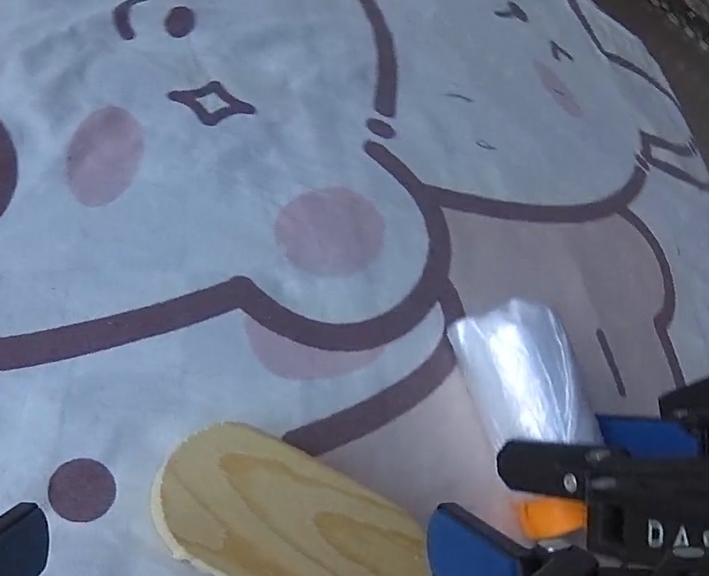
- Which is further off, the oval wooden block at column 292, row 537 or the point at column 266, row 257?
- the point at column 266, row 257
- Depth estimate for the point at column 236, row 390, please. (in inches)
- 8.1 in
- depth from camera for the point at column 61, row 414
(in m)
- 0.177 m
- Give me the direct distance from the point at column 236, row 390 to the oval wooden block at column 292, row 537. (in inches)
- 2.3 in
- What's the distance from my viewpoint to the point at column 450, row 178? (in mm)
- 301 mm
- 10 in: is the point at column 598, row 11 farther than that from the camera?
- yes
